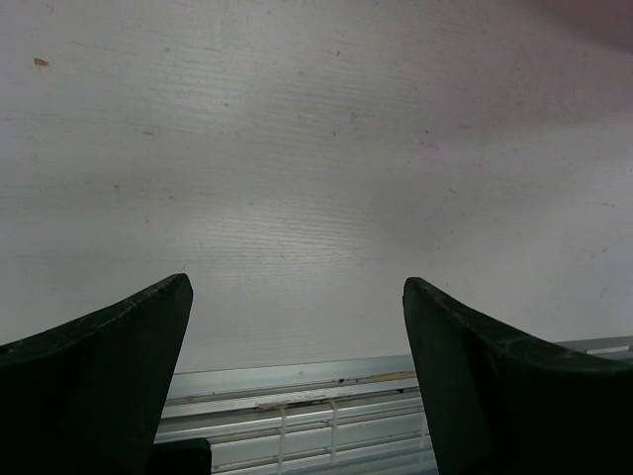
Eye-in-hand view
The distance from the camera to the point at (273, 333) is 0.311 m.
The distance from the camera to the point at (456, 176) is 0.331 m.
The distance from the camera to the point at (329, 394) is 0.346 m.
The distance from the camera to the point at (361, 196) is 0.306 m.
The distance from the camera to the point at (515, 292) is 0.388 m.
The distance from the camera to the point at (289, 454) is 0.346 m.
